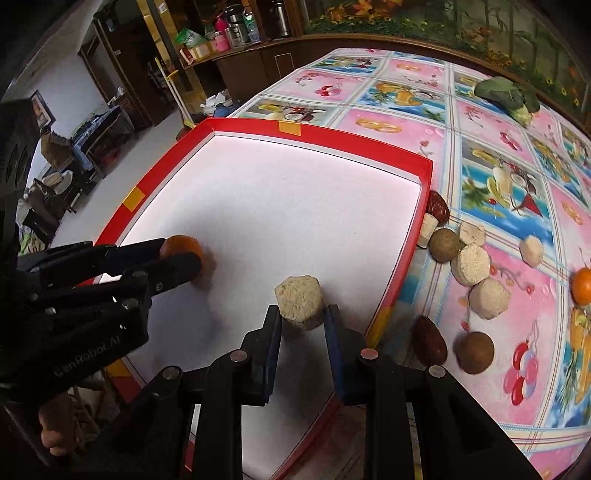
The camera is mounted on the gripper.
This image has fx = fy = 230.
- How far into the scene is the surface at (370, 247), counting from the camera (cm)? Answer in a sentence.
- The surface at (370, 247) appears at a camera distance of 14.9 cm.
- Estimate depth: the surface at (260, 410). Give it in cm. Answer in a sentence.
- Seen from the camera, the surface at (260, 410) lies at a depth of 11.0 cm.
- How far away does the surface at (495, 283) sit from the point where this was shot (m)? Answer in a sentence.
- The camera is separated from the surface at (495, 283) by 0.106 m.
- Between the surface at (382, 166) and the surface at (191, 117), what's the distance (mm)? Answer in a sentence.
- Measured in 3D, the distance from the surface at (382, 166) to the surface at (191, 117) is 2173 mm.
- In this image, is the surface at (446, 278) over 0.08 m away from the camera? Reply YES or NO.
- YES.
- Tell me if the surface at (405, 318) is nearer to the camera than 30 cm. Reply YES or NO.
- YES.
